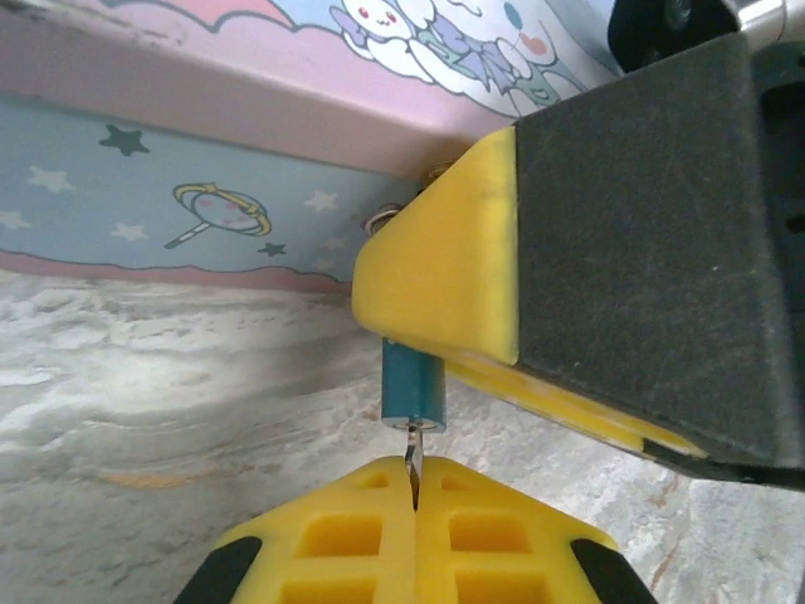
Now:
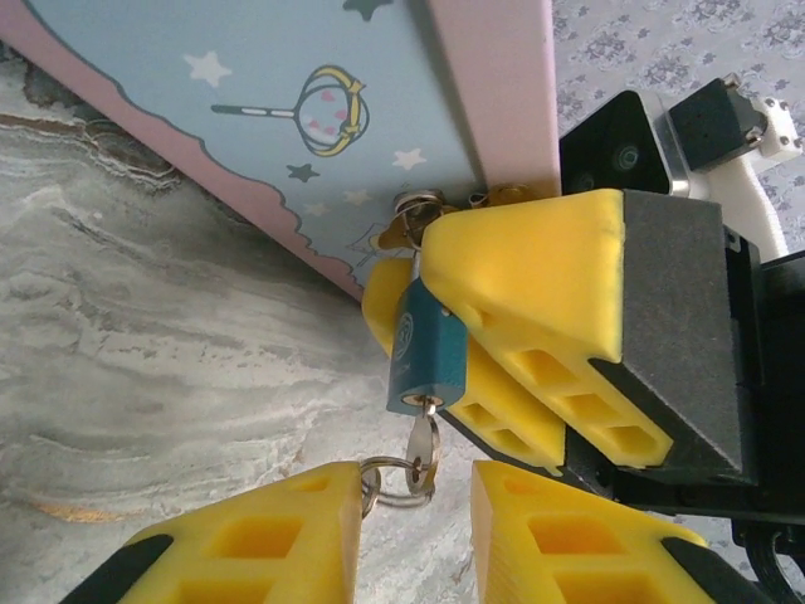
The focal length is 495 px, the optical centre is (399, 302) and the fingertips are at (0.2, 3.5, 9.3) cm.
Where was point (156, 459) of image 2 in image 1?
[216, 424]
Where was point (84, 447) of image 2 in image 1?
[138, 423]
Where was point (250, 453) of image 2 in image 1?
[323, 404]
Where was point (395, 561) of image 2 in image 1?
[553, 490]
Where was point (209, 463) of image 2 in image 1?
[276, 420]
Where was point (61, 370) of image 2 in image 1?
[98, 362]
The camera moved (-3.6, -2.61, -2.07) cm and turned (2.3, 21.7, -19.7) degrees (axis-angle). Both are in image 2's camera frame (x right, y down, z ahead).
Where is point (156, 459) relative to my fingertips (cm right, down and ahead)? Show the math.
In image 1: (216, 424)
Lens distortion: small
With the camera's turn undone = (216, 424) rotated by (-2.3, -21.7, 19.7) degrees = (-95, 355)
Shift in x = -95 - 156 = -251 px
Pixels from centre = -95 - 399 = -494 px
Depth = (focal length * move right - pixels from centre * move ahead) / shift = (495 * (-3.6) - (-494) * (-2.07)) / (-251) = (-1782 - 1022.58) / (-251) = -2804.58 / (-251) = 11.2 cm
Right of the camera = (x - centre x) * depth / focal length = (156 - 399) * 11.2 / 495 = -5.5 cm
Down from the camera = (y - centre y) * depth / focal length = (459 - 302) * 11.2 / 495 = 3.6 cm
From the fingertips = (right, down, depth) - fingertips = (-5.5, 3.6, 11.2) - (0.2, 3.5, 9.3) = (-5.7, 0.1, 1.9) cm
Would closing now pinch that exact spot? no
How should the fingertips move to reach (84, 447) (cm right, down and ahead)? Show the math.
In image 1: (138, 423)
Lens distortion: small
With the camera's turn undone = (138, 423) rotated by (-2.3, -21.7, 19.7) degrees = (-228, 321)
Shift in x = -228 - 84 = -312 px
Pixels from centre = -228 - 399 = -627 px
Depth = (focal length * move right - pixels from centre * move ahead) / shift = (495 * (-3.6) - (-627) * (-2.07)) / (-312) = (-1782 - 1297.89) / (-312) = -3079.89 / (-312) = 9.9 cm
Right of the camera = (x - centre x) * depth / focal length = (84 - 399) * 9.9 / 495 = -6.3 cm
Down from the camera = (y - centre y) * depth / focal length = (447 - 302) * 9.9 / 495 = 2.9 cm
From the fingertips = (right, down, depth) - fingertips = (-6.3, 2.9, 9.9) - (0.2, 3.5, 9.3) = (-6.5, -0.6, 0.6) cm
Would closing now pinch that exact spot? no
